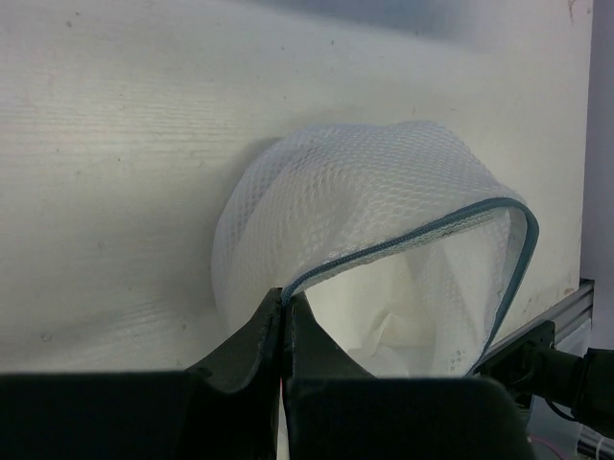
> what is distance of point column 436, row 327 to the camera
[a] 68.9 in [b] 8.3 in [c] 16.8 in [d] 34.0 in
b
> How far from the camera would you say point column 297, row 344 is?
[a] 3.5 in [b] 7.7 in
a
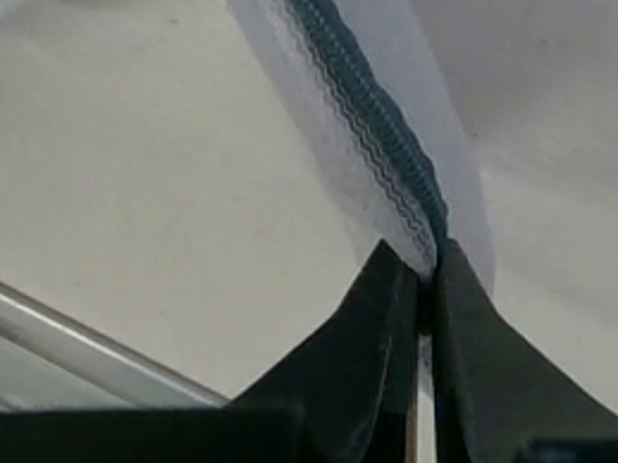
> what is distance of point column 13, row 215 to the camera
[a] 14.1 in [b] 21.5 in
a
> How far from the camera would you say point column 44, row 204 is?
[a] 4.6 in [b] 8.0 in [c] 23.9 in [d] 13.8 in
d
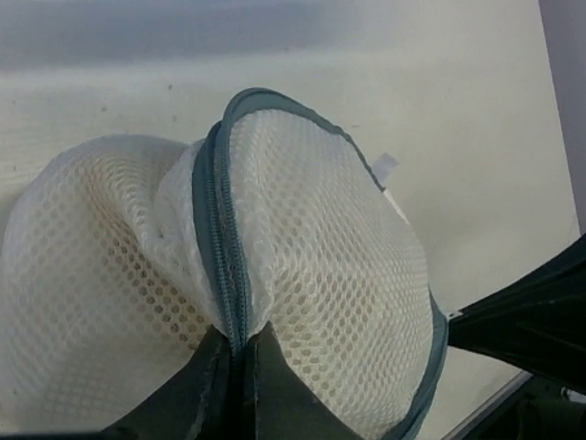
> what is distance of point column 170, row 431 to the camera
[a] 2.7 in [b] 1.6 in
a
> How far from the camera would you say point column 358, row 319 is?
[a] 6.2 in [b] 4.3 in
a
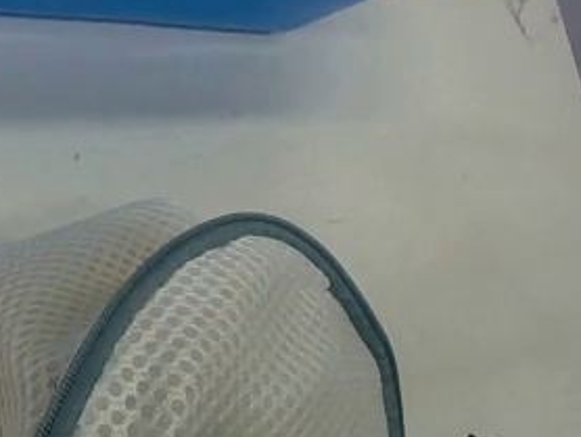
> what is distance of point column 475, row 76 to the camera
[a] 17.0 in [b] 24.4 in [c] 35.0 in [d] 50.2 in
b
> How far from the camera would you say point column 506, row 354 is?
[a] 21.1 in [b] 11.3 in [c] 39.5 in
a
